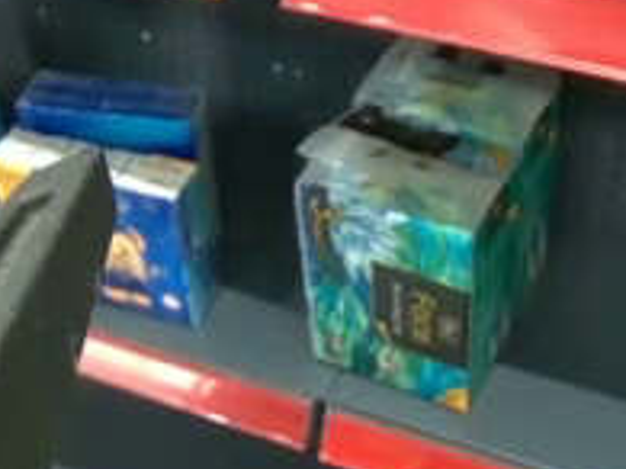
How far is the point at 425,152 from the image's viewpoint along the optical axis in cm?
70.1

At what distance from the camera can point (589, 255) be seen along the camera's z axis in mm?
862

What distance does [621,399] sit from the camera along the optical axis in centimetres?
78.2

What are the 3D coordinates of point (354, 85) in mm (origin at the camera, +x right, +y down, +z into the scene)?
(41, -128, 908)

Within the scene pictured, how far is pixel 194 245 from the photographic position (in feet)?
2.681

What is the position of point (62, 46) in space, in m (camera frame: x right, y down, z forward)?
(-0.224, -0.173, 1.010)

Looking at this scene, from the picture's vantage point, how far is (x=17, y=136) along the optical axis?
0.821 metres

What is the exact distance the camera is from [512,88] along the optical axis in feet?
2.458

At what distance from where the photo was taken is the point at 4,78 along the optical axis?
1.062 metres

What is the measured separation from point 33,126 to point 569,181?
429mm

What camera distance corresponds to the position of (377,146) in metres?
0.701

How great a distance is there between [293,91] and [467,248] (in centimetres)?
32.3

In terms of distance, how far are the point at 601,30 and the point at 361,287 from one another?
30.3cm

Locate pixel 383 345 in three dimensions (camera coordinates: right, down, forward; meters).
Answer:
(0.056, 0.081, 0.769)

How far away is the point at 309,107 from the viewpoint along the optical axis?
940 millimetres
